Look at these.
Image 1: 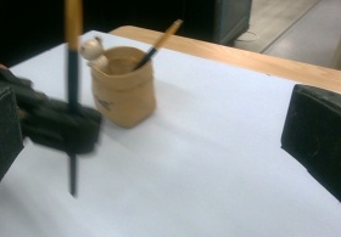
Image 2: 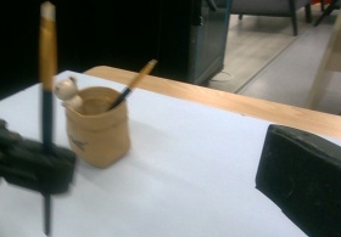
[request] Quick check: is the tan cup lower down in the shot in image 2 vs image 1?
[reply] Yes
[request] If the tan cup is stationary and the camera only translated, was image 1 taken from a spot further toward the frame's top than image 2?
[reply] No
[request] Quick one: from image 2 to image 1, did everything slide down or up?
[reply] Up
